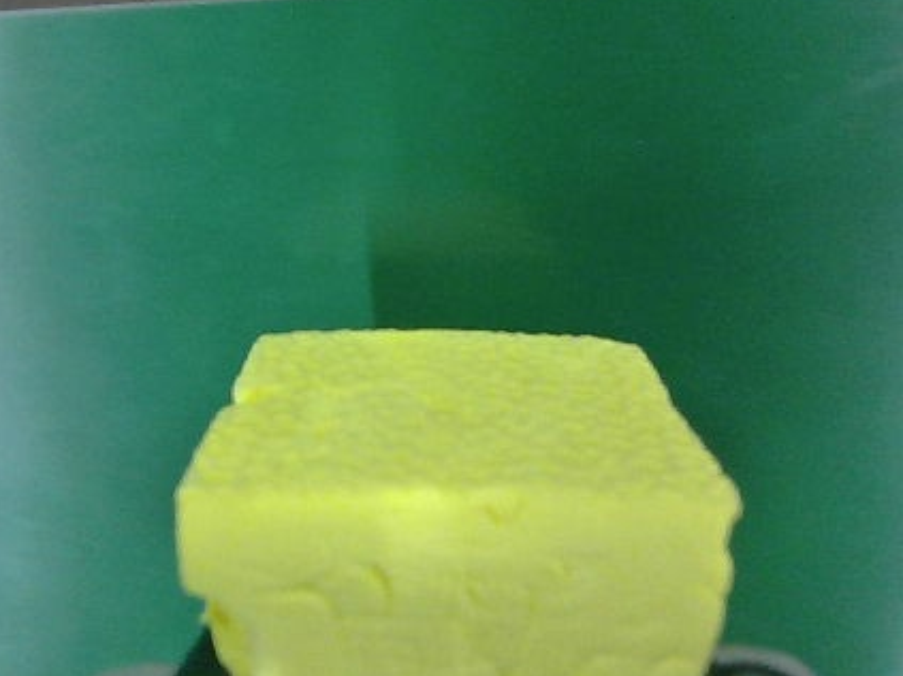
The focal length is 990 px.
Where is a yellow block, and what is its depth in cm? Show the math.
Position in the image: (455, 538)
Opposite edges: (180, 541), (726, 541)
Apparent size = 726 − 180 = 546 px
True size ≈ 6.5 cm
Distance = focal length × true size ÷ apparent size = 990 × 6.5 ÷ 546 = 11.8 cm
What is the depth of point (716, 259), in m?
0.188
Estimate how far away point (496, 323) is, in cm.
19.1
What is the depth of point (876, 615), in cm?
20.1
